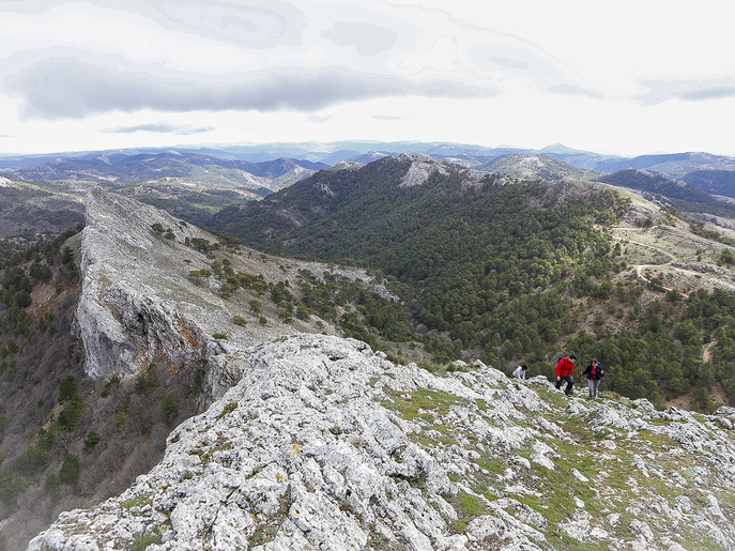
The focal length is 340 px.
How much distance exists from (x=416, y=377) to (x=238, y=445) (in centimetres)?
1733

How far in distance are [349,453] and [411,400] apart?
10.5 metres

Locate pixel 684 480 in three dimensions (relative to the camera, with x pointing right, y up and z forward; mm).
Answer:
(18045, -11758, 18991)

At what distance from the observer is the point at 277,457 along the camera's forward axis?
14.4 meters

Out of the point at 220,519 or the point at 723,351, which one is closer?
the point at 220,519

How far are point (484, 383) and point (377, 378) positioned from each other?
11.5 metres

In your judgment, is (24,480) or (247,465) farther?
(24,480)

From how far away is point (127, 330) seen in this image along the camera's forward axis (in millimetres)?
45901

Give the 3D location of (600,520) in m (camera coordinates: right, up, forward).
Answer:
(10.94, -11.54, 15.68)

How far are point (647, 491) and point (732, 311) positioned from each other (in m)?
69.5

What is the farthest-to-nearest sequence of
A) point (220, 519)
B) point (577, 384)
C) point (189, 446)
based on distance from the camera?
point (577, 384) > point (189, 446) > point (220, 519)

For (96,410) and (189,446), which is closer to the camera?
(189,446)

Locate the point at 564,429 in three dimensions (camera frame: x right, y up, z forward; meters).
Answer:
(15.37, -12.10, 26.13)

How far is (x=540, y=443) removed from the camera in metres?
22.0

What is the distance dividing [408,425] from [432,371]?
65.5ft

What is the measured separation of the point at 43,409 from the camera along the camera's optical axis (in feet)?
163

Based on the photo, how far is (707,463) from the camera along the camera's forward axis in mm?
20893

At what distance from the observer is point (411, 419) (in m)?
21.2

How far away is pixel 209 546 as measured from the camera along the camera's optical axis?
1023cm

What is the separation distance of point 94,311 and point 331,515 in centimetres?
4879

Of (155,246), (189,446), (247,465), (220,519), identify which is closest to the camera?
(220,519)

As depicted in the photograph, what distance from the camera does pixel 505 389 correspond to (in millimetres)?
31239

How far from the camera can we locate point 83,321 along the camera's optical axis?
160 feet
